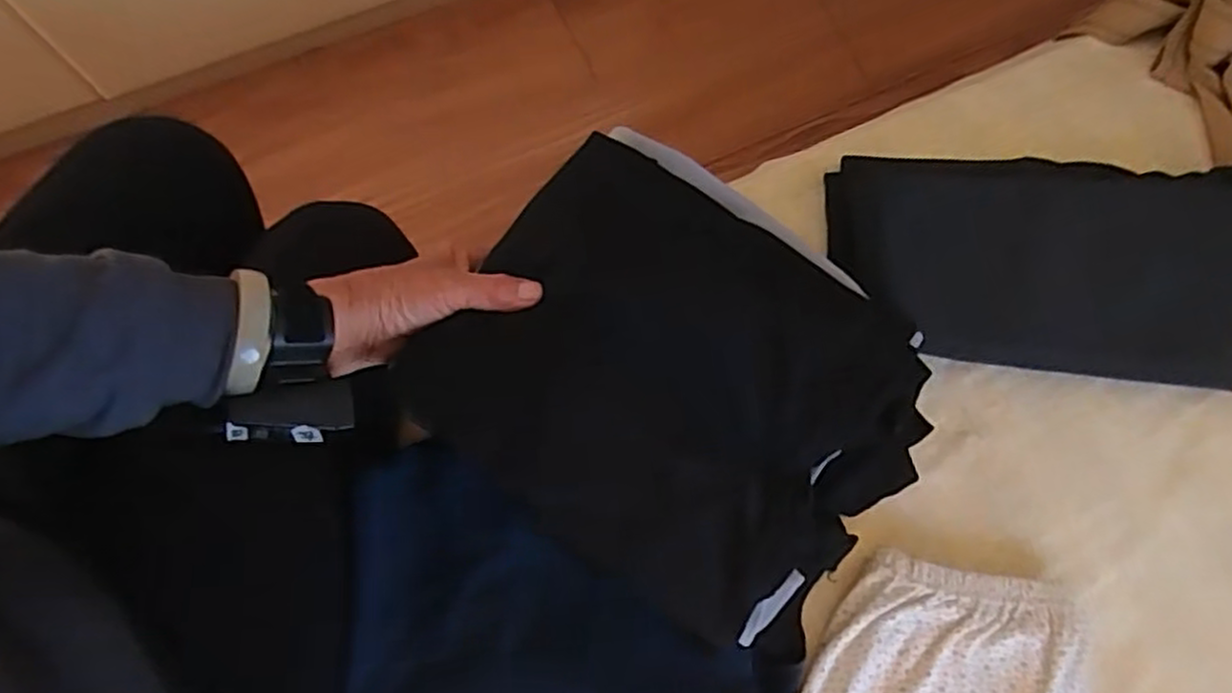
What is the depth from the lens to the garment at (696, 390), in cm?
48.7
